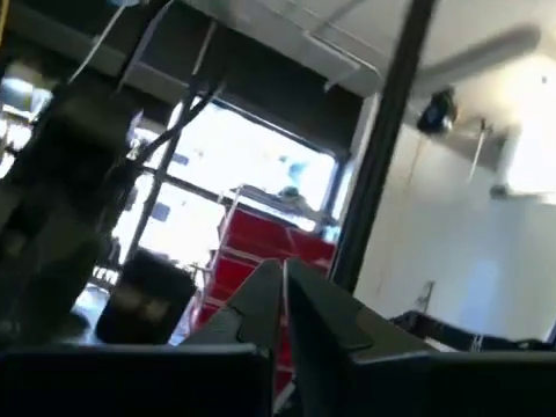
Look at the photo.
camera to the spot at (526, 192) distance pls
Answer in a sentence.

I'd say 2.8 m.

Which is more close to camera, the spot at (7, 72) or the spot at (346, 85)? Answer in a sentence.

Pretty sure it's the spot at (7, 72).

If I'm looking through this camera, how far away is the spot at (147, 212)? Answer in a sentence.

It's roughly 2.6 m from the lens.

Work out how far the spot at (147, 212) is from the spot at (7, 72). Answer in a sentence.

It comes to 1.3 m.

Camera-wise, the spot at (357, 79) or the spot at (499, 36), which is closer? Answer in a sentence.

Pretty sure it's the spot at (499, 36).

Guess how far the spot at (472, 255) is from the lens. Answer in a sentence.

Its depth is about 2.9 m.

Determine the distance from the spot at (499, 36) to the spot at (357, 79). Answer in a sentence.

The distance is about 1.0 m.

